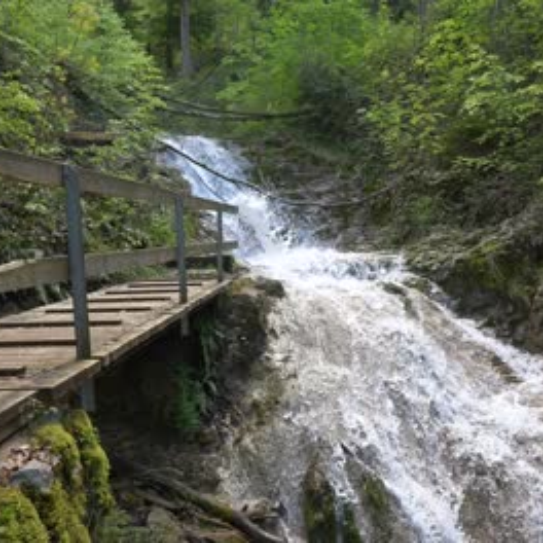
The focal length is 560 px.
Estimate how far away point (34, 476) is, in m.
2.223
